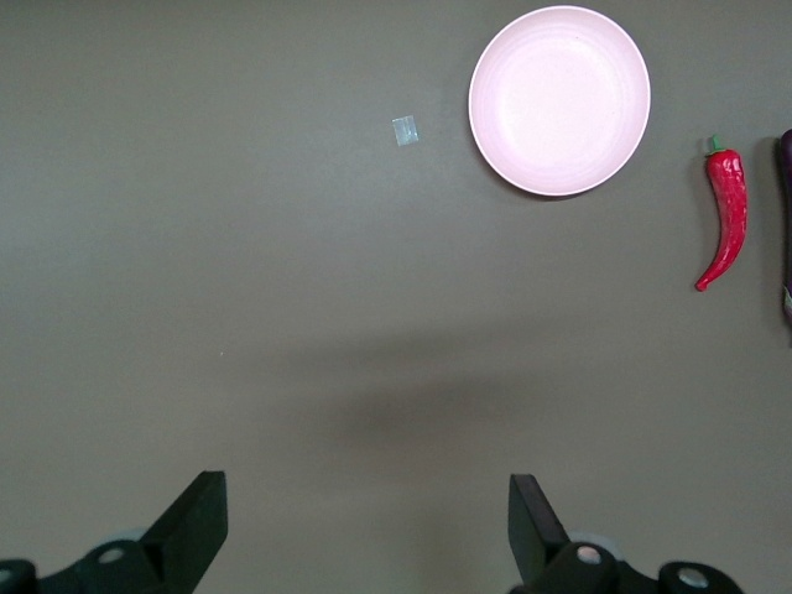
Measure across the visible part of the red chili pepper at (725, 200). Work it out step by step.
Physical span ≈ 14.3 cm
Edges: (719, 276), (730, 148)
Apparent span = sqrt((730 - 719)^2 + (276 - 148)^2) = 128 px
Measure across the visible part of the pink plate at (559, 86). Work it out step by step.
Physical span ≈ 19.6 cm
Edges: (469, 100), (650, 100)
Apparent span = 650 - 469 = 181 px
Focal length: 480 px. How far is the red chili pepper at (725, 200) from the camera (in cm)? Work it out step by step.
Depth = focal length * physical span / apparent span = 480 * 14.3 / 128 = 53.6 cm
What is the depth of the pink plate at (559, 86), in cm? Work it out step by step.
Depth = focal length * physical span / apparent span = 480 * 19.6 / 181 = 52.0 cm
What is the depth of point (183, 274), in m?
0.58
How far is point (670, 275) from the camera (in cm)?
56.6
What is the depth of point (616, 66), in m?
0.52
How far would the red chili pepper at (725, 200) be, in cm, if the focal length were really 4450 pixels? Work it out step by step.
Depth = focal length * physical span / apparent span = 4450 * 14.3 / 128 = 497.1 cm
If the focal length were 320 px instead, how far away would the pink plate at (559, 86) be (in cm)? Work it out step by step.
Depth = focal length * physical span / apparent span = 320 * 19.6 / 181 = 34.7 cm
